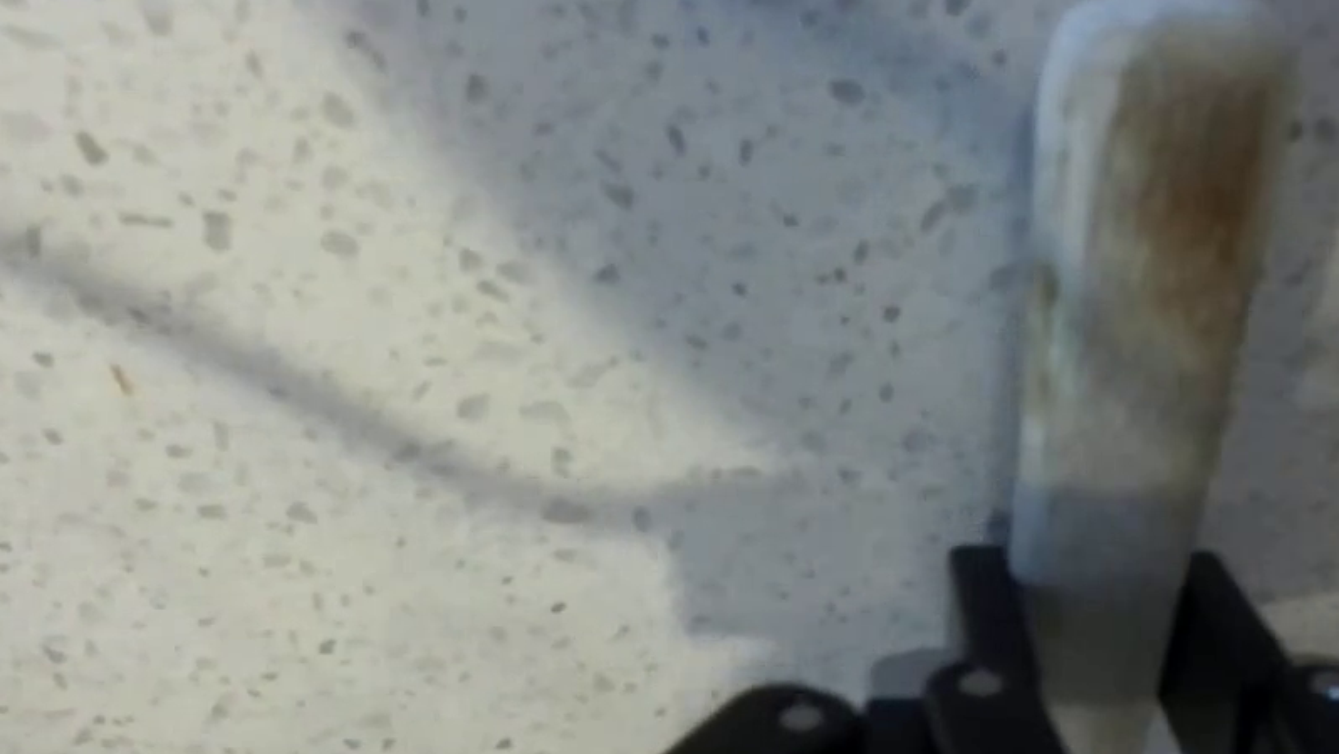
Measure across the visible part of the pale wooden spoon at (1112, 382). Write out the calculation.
True size: about 2.4 cm
Opposite edges: (1022, 366), (1233, 405)
Size in the image = sqrt((1233 - 1022)^2 + (405 - 366)^2) = 215 px
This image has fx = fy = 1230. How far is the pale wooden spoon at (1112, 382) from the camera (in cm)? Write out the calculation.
Depth = focal length * true size / size in the image = 1230 * 2.4 / 215 = 13.7 cm
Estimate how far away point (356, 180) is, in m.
0.128
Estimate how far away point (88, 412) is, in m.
0.142
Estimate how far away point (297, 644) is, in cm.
17.0
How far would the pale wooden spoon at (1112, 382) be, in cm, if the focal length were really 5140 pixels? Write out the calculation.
Depth = focal length * true size / size in the image = 5140 * 2.4 / 215 = 57.4 cm
